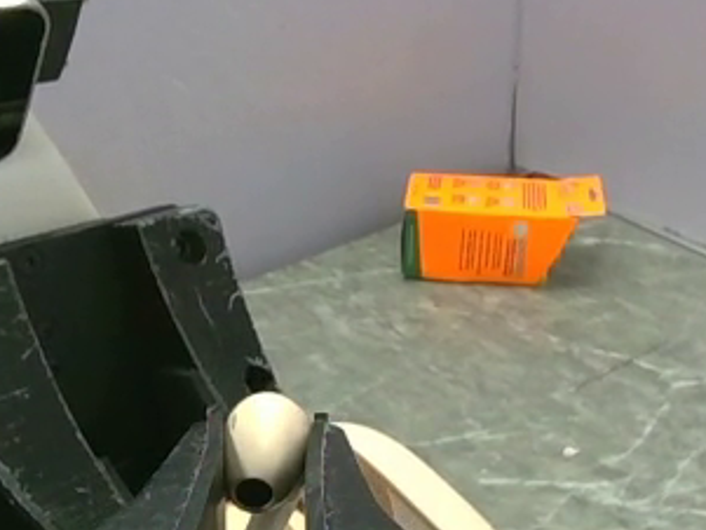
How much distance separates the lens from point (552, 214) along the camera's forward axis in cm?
75.8

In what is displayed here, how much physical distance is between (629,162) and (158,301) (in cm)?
78.3

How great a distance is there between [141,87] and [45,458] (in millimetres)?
599

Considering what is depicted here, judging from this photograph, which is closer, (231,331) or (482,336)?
(231,331)

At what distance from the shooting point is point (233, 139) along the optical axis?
0.793 metres

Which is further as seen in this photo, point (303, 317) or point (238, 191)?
point (238, 191)

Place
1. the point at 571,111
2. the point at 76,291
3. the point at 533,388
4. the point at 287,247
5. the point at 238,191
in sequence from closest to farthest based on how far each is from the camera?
the point at 76,291, the point at 533,388, the point at 238,191, the point at 287,247, the point at 571,111

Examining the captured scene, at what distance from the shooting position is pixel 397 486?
15.2 centimetres

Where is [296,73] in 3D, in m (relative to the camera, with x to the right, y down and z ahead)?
(-0.050, -0.164, 0.808)

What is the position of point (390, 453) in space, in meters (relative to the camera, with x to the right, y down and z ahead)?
(0.006, 0.033, 0.159)

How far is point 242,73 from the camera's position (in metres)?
0.773

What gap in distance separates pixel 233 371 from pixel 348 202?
28.29 inches

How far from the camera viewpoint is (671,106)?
2.770ft

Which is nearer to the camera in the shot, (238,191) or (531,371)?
(531,371)

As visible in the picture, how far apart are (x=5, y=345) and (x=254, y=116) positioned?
65.1 cm

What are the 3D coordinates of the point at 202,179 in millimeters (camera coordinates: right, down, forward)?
(-129, -72, 789)

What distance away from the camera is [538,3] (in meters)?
0.928

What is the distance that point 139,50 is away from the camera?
70.9 centimetres

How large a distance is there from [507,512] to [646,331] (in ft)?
0.774

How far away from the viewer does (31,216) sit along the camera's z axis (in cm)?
19.5

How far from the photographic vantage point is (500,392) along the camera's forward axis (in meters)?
0.666

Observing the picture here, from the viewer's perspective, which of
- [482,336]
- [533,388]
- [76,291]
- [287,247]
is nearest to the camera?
[76,291]

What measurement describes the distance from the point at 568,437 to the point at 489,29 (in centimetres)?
46.1
